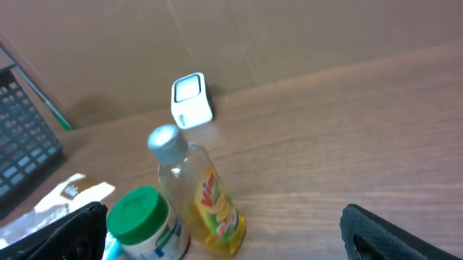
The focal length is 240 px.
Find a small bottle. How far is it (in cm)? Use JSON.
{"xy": [198, 196], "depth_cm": 22.1}
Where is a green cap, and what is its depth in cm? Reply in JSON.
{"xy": [137, 217], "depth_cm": 25.2}
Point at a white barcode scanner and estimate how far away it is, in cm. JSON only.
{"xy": [192, 109], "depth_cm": 53.6}
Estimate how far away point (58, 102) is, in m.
0.904
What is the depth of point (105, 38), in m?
0.681
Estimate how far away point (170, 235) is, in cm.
27.0
